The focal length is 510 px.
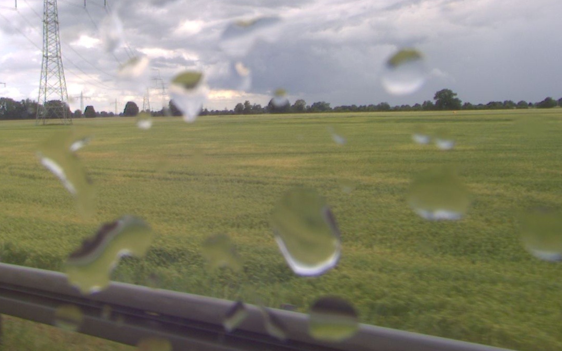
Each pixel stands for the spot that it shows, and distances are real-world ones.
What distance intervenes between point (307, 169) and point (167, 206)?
1138 centimetres

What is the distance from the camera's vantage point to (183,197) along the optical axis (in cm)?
1591

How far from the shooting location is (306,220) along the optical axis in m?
12.8

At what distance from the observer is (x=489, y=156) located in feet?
105

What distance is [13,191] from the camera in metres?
16.7

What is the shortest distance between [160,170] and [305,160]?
28.9 ft

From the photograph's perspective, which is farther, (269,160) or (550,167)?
(269,160)

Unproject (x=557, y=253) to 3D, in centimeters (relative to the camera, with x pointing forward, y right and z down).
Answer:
(1055, 498, 135)

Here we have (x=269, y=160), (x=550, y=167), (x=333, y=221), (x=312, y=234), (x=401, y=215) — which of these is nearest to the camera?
(x=312, y=234)

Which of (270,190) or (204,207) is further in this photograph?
(270,190)

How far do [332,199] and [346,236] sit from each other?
4.75m

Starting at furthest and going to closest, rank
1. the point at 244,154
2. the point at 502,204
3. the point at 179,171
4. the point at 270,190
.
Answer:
the point at 244,154 → the point at 179,171 → the point at 270,190 → the point at 502,204

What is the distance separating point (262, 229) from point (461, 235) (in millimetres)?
4110

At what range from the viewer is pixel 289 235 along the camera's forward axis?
38.1 ft

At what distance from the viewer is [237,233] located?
11.4 m

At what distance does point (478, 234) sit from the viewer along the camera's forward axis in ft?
39.7

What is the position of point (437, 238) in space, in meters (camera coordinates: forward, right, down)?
(11.38, 3.13, 1.23)

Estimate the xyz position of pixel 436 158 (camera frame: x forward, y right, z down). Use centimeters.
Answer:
(2989, 831, -93)

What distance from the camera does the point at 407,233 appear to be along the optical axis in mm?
11752

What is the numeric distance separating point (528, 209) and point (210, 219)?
850 centimetres

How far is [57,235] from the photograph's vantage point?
10124 mm

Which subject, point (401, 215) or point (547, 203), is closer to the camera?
point (401, 215)

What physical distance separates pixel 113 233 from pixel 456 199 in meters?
10.3
